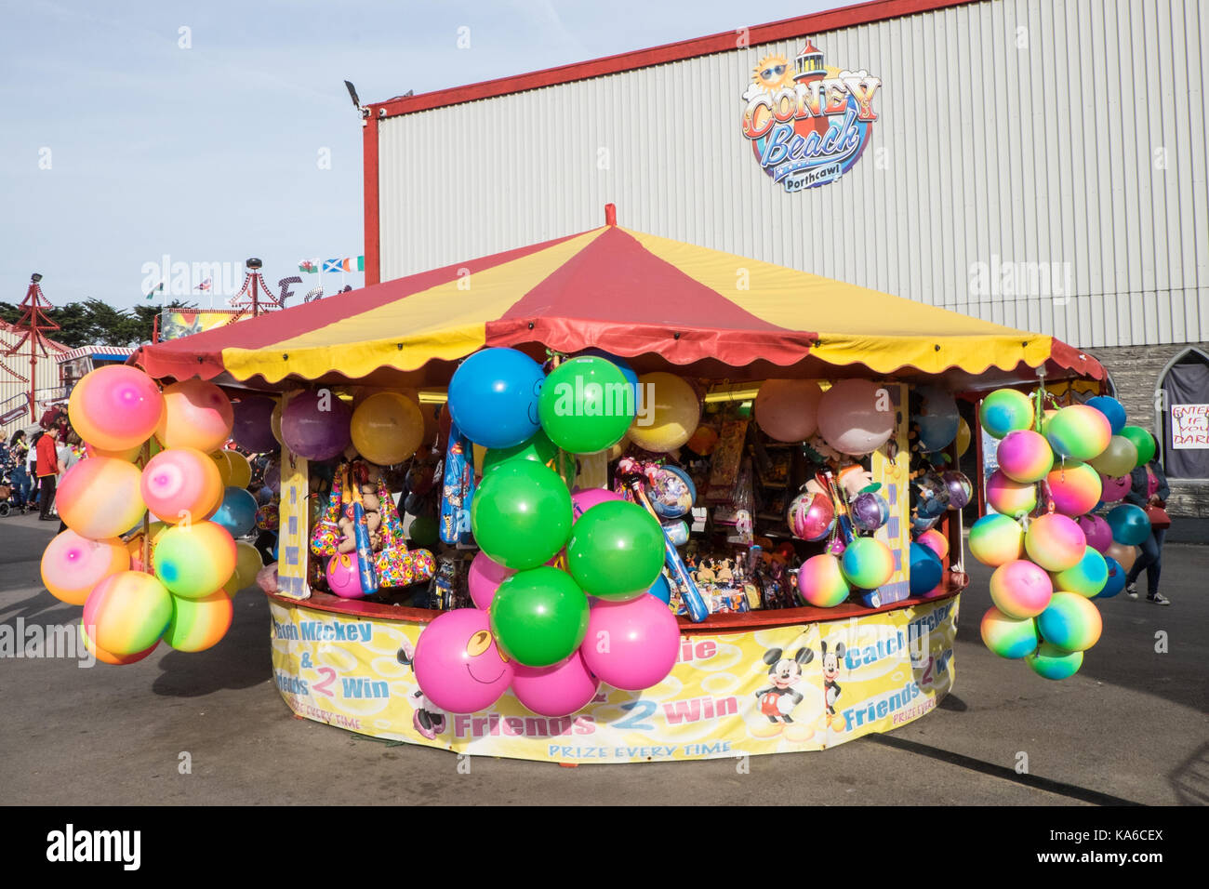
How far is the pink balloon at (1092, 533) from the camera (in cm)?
607.0
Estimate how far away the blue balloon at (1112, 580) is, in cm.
594.9
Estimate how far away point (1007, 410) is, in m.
5.30
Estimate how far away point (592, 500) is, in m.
4.59
